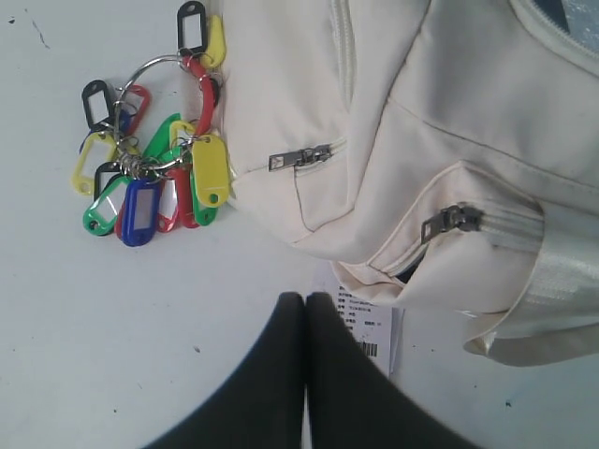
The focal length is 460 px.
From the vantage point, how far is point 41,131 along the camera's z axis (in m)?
0.35

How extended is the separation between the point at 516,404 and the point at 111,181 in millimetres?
317

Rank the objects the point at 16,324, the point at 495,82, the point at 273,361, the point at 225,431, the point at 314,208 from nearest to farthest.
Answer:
the point at 225,431
the point at 273,361
the point at 495,82
the point at 314,208
the point at 16,324

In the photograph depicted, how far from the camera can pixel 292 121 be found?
0.27 m

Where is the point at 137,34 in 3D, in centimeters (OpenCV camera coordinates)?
(-13.2, -13.9, 38.0)

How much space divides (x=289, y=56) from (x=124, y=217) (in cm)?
15.5

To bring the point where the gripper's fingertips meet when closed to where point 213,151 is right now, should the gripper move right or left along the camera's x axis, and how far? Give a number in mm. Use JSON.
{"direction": "left", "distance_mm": 58}

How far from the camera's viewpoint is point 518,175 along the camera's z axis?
0.18 meters

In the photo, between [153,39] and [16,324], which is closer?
[16,324]

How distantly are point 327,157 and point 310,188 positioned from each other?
0.02 meters

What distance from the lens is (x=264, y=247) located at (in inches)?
13.26

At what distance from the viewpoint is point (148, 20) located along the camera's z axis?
15.16 inches

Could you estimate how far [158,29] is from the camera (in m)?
0.38

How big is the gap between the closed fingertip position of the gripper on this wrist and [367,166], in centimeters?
9.5

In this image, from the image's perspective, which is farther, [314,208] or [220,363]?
[220,363]

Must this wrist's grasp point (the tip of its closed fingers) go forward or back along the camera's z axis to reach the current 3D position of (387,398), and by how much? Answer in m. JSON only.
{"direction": "back", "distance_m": 0.048}

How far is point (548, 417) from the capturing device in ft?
1.01

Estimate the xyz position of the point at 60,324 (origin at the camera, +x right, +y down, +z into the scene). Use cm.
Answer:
(-15.9, 8.0, 31.1)

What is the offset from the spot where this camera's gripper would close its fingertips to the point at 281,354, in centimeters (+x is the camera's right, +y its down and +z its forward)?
(-0.5, -0.4, -3.5)

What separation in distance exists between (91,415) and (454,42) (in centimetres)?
29.8

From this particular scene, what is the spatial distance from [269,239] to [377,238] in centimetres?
12.9

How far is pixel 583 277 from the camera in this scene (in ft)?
0.58

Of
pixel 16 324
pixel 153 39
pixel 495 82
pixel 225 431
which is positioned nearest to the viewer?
pixel 225 431

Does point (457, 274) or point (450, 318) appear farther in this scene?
point (450, 318)

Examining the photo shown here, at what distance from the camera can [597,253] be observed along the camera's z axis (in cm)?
17.6

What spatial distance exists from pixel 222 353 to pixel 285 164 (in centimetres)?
14.1

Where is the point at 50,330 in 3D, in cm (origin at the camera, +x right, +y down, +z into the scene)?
(-16.5, 8.4, 30.9)
